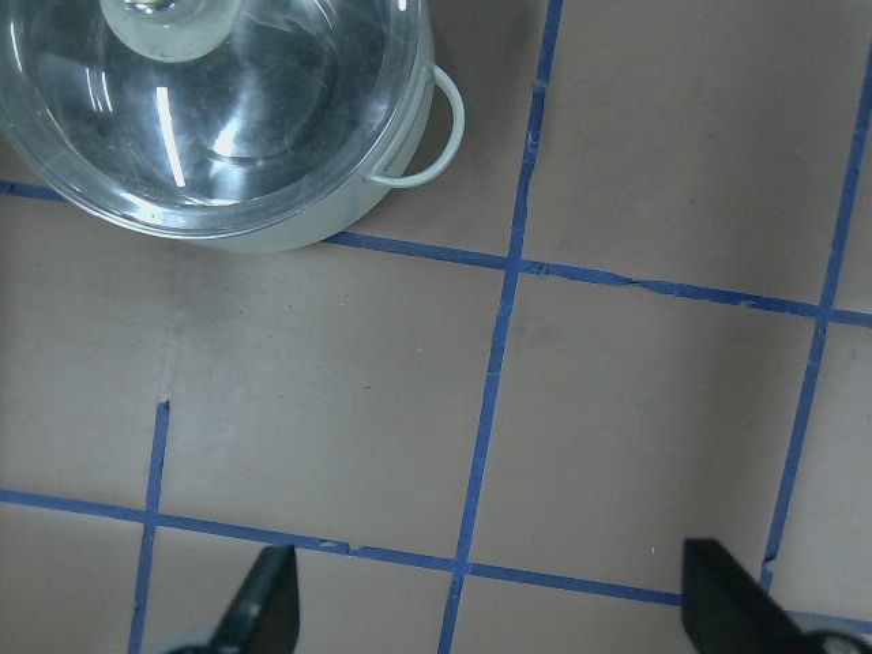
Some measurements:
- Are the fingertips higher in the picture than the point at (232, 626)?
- yes
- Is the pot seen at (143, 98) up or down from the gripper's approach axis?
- up
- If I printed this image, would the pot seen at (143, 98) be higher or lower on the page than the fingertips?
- higher
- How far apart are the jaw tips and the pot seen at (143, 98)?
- 349 millimeters
